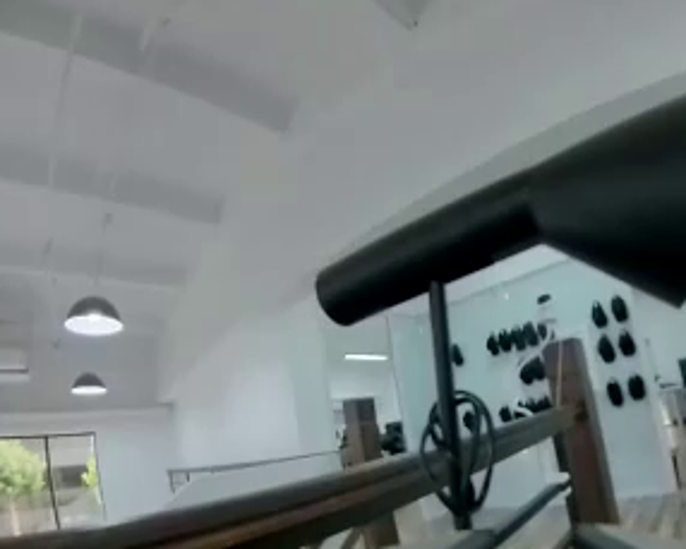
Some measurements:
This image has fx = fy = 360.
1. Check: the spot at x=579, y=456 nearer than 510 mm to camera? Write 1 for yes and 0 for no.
0
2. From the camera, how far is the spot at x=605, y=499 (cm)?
around 99.6 cm
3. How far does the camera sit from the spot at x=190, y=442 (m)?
around 5.448 m
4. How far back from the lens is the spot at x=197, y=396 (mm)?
around 5224 mm
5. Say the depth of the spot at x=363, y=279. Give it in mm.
around 267 mm
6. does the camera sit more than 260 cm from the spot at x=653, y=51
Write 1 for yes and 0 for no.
0
